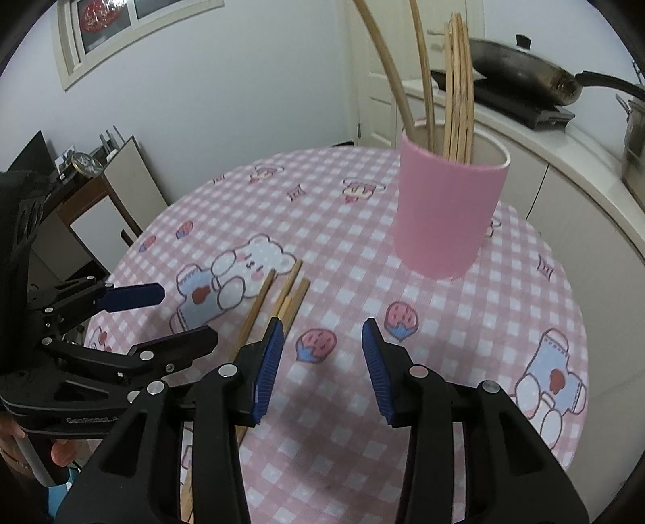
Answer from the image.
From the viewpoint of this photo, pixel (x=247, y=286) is 8 inches away.
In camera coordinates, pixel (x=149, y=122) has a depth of 39 inches.
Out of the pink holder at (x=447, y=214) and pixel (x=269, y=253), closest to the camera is the pink holder at (x=447, y=214).
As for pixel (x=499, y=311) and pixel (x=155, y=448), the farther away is pixel (x=499, y=311).
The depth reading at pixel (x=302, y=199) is 11 inches.
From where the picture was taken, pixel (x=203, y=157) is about 52 inches away.
